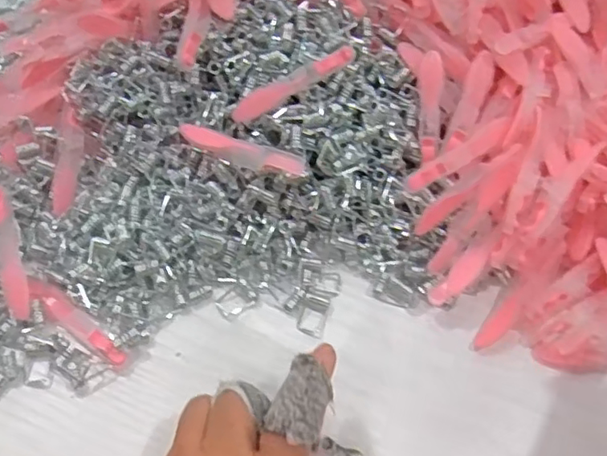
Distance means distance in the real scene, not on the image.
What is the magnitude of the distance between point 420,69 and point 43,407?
288 mm

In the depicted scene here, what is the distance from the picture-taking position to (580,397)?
330mm

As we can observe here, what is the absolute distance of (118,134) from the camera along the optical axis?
0.388 meters

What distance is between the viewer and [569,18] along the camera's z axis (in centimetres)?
40.2

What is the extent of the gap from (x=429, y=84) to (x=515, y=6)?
3.60 inches

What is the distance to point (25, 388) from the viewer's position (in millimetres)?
320

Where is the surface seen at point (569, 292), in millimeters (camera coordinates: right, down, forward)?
(149, 36, 345)

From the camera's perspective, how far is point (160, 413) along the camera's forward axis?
31.6 centimetres

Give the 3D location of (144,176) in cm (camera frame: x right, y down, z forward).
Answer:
(-9.6, -3.1, 37.4)

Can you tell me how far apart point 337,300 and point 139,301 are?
4.39 inches

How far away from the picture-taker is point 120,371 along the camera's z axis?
32.5 cm

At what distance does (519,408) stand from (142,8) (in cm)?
33.1

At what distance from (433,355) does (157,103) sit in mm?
224

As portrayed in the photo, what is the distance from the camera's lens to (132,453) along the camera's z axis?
0.999ft

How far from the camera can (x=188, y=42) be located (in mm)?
365

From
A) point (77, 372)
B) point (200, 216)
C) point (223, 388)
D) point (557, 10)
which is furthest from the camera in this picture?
point (557, 10)

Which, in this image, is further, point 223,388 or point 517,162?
point 517,162

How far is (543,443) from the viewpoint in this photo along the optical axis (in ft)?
1.033

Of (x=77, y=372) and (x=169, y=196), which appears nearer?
(x=77, y=372)

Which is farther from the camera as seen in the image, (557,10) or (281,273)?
(557,10)

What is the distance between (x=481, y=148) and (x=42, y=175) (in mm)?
263

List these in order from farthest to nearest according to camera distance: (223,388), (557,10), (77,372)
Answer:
(557,10), (77,372), (223,388)

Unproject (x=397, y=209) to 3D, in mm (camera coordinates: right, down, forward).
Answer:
(56, -11, 367)
